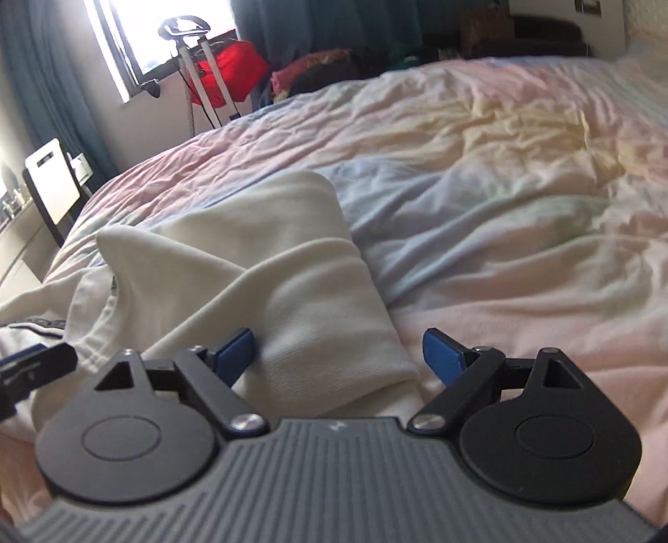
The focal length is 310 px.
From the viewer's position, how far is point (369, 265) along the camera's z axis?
9.72 inches

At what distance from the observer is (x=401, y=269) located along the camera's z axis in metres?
0.233

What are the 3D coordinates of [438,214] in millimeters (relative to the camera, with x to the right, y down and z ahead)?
(88, -40, 268)

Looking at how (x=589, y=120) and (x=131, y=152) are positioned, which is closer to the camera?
(x=589, y=120)

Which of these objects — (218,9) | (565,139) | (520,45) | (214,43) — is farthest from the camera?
(218,9)

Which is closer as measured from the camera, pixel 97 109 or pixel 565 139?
pixel 565 139

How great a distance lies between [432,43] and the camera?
1400 mm

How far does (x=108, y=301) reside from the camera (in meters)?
0.235

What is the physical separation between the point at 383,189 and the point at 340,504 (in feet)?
0.982

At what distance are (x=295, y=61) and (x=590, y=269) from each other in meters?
1.530

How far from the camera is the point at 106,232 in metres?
0.223

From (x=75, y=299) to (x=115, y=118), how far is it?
1.869 m

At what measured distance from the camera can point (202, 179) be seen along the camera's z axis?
0.475 metres

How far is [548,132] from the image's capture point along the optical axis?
34.4 cm

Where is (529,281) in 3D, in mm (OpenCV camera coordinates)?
(137, 16, 194)

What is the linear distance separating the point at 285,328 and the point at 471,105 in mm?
496

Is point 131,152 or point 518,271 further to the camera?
point 131,152

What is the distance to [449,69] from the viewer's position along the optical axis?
57.5cm

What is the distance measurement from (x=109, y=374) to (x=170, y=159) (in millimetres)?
655

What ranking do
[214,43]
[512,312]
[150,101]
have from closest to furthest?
[512,312] → [214,43] → [150,101]

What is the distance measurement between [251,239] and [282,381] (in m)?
0.102

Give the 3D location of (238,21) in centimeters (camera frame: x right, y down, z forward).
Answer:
(-51.7, -120.8, 117.8)

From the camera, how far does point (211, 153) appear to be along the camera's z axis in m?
0.561
